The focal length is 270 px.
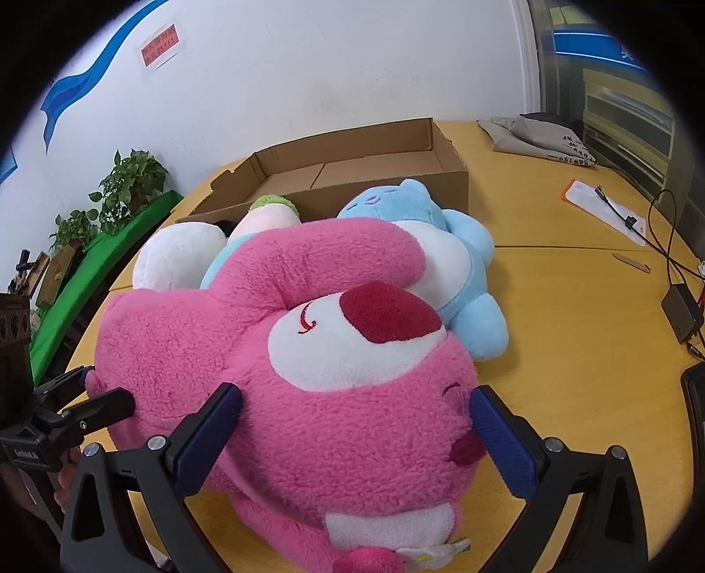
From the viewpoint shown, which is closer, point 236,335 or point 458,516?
point 458,516

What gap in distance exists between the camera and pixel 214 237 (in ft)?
0.954

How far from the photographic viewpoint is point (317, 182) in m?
0.554

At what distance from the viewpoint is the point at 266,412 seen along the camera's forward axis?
0.354 feet

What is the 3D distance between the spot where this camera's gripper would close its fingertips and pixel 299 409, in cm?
3.4

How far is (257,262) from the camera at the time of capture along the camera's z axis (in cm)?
15.4

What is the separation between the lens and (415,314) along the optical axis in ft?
0.432

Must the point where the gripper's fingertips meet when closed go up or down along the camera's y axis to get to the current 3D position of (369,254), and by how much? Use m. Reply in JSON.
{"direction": "up", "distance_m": 0.065}

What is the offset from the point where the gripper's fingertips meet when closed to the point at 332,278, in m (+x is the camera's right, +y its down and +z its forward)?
(-0.014, -0.051, 0.026)

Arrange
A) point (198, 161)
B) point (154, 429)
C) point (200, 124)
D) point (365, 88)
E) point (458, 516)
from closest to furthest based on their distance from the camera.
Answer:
point (458, 516), point (154, 429), point (365, 88), point (200, 124), point (198, 161)

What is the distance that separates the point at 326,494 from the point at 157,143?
167.6 centimetres

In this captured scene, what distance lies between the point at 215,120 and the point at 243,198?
796 millimetres

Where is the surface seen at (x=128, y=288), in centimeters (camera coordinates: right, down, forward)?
(-54.9, -3.8, 49.1)

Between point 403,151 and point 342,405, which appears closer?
point 342,405

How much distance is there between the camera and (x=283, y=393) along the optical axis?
11.3 cm

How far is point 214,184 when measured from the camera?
0.480m

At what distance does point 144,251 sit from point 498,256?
1.522 ft

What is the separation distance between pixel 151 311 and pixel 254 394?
0.110 meters

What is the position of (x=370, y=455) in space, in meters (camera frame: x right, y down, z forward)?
(0.006, 0.059, 0.095)

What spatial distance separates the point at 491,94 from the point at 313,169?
32.88 inches

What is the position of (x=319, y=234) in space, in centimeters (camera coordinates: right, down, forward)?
(-2.2, -4.2, 16.0)

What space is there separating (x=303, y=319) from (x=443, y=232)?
15.0 centimetres

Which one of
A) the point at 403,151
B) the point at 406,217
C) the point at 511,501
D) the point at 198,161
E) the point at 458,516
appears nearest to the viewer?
the point at 458,516

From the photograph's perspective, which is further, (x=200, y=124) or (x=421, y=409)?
(x=200, y=124)

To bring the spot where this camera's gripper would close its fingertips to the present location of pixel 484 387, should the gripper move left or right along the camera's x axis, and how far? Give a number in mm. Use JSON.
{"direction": "right", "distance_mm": 55}

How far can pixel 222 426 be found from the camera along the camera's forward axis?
0.088 m

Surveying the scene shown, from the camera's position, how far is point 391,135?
57.2 cm
